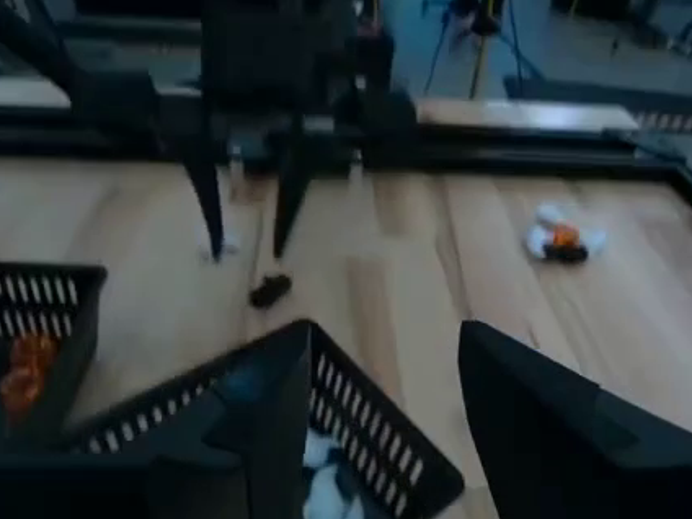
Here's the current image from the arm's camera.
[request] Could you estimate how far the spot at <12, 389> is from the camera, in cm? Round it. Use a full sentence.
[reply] In this image, the depth of the spot at <12, 389> is roughly 27 cm.
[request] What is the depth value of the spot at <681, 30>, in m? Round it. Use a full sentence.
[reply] The spot at <681, 30> appears at a camera distance of 3.95 m.
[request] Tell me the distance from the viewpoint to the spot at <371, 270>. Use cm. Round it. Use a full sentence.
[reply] Seen from the camera, the spot at <371, 270> lies at a depth of 39 cm.
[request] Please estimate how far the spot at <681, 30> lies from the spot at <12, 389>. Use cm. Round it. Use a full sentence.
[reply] As the crow flies, the spot at <681, 30> to the spot at <12, 389> is 489 cm.
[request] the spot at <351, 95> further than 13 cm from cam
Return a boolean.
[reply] True
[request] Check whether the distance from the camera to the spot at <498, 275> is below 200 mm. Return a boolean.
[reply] False
